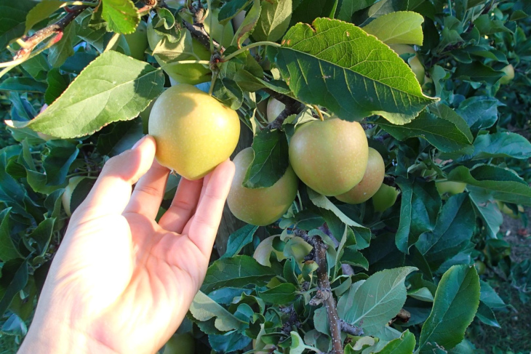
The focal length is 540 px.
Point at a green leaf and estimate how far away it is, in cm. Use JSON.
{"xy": [348, 72], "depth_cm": 33.4}
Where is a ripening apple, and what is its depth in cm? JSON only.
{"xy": [192, 131], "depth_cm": 36.3}
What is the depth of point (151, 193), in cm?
48.0
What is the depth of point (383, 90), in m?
0.326
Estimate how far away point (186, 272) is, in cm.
43.7
